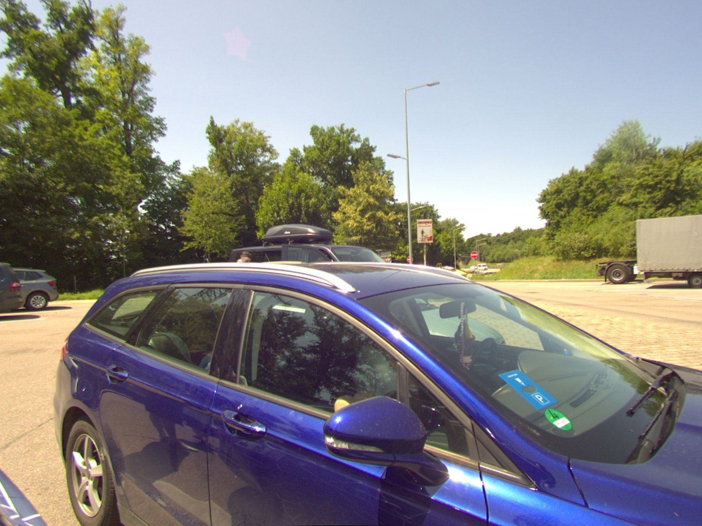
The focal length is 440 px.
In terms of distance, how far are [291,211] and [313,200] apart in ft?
6.20

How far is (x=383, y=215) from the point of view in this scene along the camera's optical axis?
2334 centimetres

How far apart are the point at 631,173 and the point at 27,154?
5263 centimetres

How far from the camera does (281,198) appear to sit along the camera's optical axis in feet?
114

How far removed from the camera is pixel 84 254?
2846 cm

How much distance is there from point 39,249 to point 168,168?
61.9ft

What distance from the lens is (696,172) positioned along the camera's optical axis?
3646cm

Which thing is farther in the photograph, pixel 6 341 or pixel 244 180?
pixel 244 180

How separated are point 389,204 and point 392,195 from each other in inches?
23.0

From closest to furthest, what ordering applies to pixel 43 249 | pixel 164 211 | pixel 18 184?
1. pixel 18 184
2. pixel 43 249
3. pixel 164 211

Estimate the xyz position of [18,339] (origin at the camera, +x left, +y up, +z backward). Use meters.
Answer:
(7.09, -1.60, -9.20)

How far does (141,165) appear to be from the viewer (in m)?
35.4

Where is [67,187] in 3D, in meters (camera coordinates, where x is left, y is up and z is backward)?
(16.36, 4.26, -24.97)

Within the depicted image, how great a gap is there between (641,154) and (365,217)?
33563 millimetres

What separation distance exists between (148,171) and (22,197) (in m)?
12.1

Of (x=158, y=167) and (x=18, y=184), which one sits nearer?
(x=18, y=184)

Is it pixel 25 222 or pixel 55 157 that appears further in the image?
pixel 55 157

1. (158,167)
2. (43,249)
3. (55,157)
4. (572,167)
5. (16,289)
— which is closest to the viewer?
(16,289)

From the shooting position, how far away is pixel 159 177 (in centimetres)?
3979

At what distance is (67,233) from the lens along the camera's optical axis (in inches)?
951

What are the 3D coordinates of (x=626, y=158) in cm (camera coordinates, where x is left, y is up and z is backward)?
(-2696, 992, -4339)

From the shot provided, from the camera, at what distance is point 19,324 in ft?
39.7

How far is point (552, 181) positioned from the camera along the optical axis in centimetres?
5221
